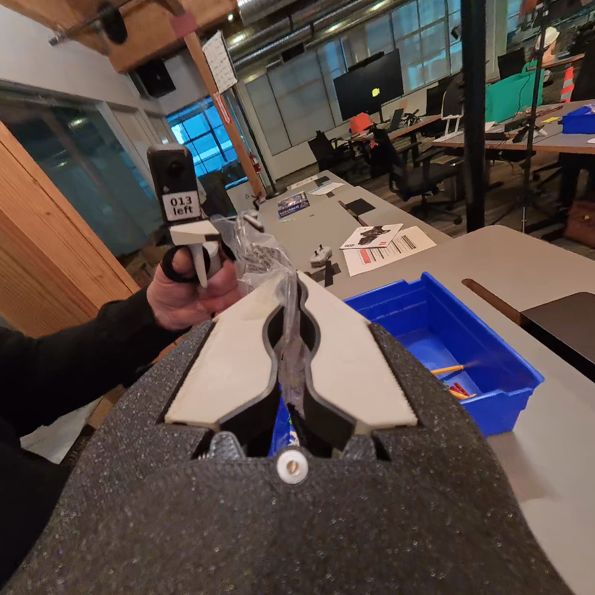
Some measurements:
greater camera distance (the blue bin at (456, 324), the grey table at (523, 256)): the grey table
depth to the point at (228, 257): 27.7 cm
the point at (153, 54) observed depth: 390.2 cm
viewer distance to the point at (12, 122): 211.9 cm
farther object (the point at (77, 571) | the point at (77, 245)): the point at (77, 245)
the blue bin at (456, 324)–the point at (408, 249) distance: 57.2 cm
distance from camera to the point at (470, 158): 77.7 cm
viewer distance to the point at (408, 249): 87.0 cm
